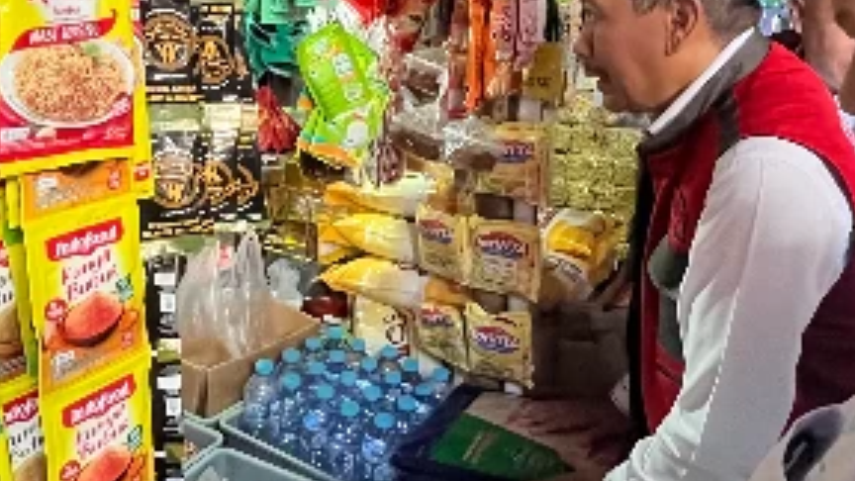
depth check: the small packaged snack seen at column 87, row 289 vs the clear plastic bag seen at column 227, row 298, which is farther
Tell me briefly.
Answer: Probably the clear plastic bag.
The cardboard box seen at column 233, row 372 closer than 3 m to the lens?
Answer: yep
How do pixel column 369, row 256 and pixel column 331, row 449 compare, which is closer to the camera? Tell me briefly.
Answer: Closer: pixel column 331, row 449
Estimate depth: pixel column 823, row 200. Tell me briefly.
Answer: About 0.84 m.
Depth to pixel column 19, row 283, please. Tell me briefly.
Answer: I'd say 0.71 m.
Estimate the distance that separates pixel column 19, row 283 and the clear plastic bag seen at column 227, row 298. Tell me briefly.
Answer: Estimated: 0.72 m.
